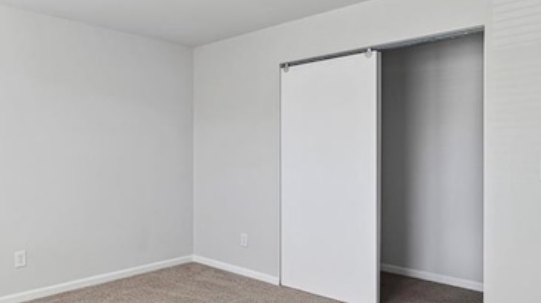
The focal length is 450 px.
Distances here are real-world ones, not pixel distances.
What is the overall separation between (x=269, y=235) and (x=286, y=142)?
861 millimetres

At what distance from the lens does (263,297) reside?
12.0ft

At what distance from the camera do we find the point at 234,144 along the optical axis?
14.4ft

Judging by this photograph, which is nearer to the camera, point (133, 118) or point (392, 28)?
point (392, 28)

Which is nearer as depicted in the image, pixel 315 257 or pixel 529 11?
pixel 529 11

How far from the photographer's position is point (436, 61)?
14.3ft

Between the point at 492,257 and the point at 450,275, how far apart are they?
1.50 metres

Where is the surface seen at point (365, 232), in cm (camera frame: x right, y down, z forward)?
(70, 62, 356)

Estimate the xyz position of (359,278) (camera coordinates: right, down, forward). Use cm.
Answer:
(66, 97, 358)

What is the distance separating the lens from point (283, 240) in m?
4.05

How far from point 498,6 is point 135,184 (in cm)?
313

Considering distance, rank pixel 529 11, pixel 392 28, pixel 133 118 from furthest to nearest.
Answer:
pixel 133 118, pixel 392 28, pixel 529 11

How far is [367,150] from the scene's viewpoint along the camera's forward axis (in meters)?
3.55

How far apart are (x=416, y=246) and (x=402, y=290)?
63cm

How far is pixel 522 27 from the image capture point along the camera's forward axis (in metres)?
2.83

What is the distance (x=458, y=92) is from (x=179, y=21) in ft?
8.27

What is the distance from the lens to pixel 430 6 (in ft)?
10.5

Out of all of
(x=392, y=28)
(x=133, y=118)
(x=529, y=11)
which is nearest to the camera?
(x=529, y=11)

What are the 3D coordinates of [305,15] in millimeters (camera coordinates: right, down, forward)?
(267, -1116, 3809)

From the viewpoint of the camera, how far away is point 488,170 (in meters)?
2.94

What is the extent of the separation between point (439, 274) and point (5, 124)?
3.95 meters

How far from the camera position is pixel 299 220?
3948 mm

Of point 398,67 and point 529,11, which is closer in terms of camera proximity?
point 529,11
